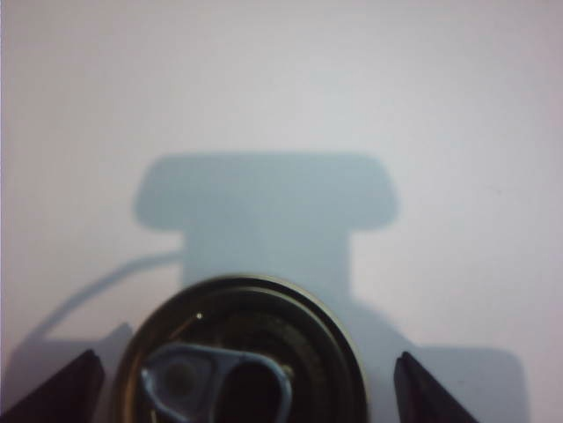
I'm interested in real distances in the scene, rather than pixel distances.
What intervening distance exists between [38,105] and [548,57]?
179mm

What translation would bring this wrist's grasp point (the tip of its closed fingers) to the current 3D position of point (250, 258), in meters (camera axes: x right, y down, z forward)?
(-0.003, -0.022, 0.034)

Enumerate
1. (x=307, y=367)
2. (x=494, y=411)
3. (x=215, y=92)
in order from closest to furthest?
(x=307, y=367) < (x=494, y=411) < (x=215, y=92)

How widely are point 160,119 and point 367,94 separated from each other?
7.2cm

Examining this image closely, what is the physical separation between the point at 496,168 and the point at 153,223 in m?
0.12

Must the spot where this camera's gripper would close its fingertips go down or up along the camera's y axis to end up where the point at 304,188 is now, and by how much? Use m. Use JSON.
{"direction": "up", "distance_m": 0.045}

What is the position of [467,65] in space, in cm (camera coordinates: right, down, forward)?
(6.3, -5.0, 13.9)

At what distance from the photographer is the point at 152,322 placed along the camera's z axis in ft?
0.29

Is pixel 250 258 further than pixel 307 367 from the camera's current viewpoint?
Yes

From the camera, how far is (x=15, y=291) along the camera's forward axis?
0.426ft

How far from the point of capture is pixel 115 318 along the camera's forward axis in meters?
0.13

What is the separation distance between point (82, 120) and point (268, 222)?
7.5 cm

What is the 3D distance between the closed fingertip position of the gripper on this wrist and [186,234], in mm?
52

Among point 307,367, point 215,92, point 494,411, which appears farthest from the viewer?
point 215,92

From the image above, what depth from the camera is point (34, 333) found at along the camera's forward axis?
12.7 centimetres

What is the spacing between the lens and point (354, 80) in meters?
0.14

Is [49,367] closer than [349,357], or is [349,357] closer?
[349,357]

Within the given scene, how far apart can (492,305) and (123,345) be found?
0.12m

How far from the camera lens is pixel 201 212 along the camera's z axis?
5.23 inches

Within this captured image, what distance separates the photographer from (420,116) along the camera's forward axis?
0.448 ft

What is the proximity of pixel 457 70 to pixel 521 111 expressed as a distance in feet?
0.08

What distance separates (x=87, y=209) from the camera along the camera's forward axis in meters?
0.13

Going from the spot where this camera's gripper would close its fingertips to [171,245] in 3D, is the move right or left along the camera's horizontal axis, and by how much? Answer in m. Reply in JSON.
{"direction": "left", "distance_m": 0.029}

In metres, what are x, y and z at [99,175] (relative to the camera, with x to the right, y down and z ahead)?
(-0.063, -0.012, 0.136)

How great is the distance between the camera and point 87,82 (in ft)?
0.47

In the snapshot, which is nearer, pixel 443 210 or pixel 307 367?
pixel 307 367

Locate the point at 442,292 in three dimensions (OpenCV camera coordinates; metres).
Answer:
(0.049, 0.026, 0.125)
